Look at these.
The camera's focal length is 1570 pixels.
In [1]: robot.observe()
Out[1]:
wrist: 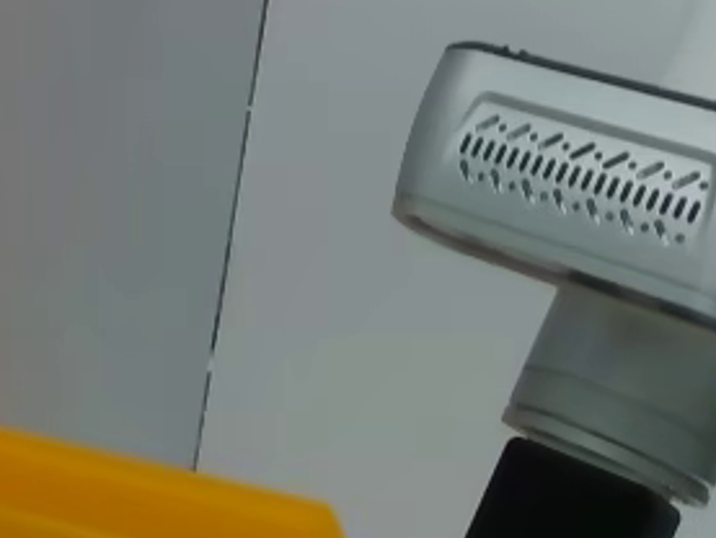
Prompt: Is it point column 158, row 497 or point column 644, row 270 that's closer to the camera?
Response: point column 644, row 270

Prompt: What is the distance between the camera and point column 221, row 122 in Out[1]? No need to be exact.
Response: 35 inches

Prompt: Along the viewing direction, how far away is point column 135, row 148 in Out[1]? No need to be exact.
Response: 32 inches

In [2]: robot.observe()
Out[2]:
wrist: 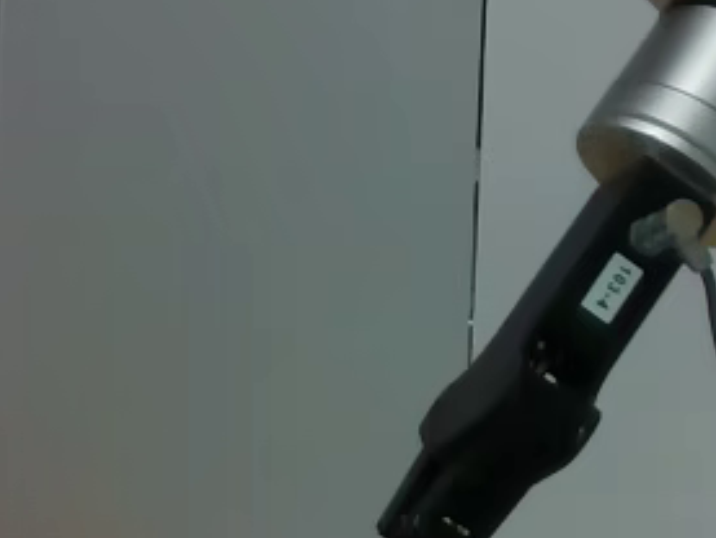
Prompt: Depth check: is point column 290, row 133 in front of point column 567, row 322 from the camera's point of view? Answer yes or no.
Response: no

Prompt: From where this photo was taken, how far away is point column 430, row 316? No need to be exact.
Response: 35 inches

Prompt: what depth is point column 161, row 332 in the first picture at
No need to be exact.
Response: 34 inches

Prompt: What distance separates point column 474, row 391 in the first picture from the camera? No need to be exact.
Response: 35 inches

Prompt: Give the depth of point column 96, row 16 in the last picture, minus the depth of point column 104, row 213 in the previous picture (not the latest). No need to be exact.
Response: -6 inches

